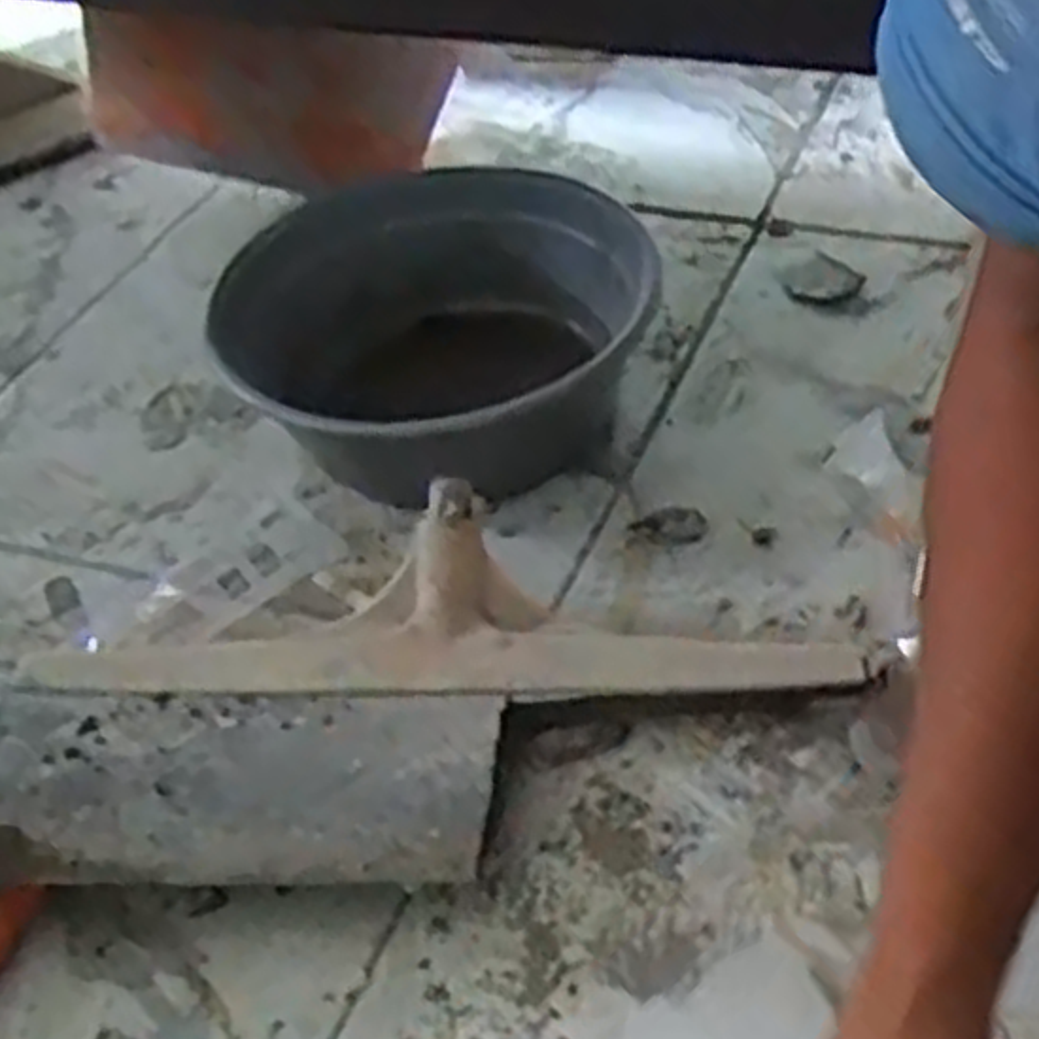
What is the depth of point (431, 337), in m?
0.72
